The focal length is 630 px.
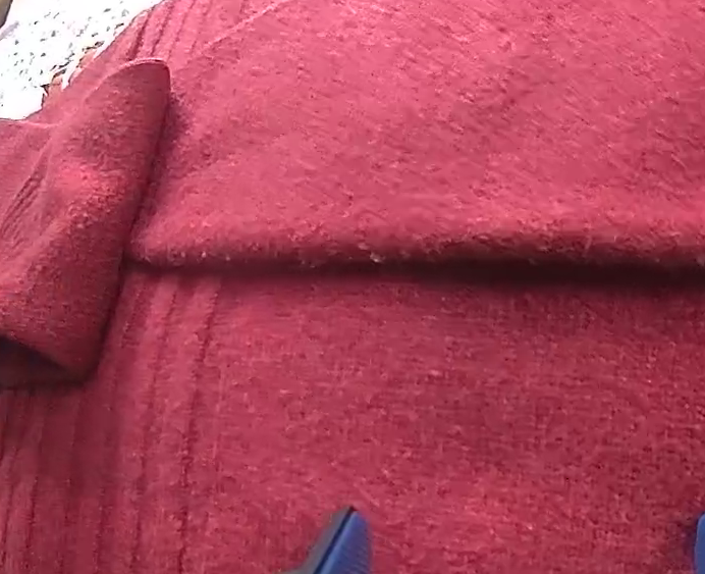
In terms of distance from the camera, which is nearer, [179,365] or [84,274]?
[179,365]

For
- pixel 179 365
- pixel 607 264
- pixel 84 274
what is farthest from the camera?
pixel 84 274

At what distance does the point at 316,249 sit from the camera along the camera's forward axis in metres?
0.170

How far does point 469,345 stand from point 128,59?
0.950 ft

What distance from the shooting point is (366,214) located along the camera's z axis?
6.49 inches

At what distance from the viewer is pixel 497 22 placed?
168 millimetres

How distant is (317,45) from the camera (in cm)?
21.3

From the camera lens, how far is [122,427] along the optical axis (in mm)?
203

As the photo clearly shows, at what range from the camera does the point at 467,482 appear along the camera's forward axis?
0.127 metres

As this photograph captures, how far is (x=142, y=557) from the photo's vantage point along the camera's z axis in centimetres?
18.0

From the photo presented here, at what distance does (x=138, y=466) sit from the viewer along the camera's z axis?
0.192 metres

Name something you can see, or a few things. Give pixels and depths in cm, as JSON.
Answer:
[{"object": "red knit sweater", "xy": [636, 124], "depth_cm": 13.2}]

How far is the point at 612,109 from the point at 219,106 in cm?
15.3

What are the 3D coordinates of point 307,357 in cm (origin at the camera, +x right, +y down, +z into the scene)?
(-1.2, 1.8, 16.3)

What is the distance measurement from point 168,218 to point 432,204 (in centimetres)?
10.9

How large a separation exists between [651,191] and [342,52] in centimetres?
11.9

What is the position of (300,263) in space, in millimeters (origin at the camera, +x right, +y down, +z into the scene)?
(-15, -7, 175)

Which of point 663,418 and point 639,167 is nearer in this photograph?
point 663,418
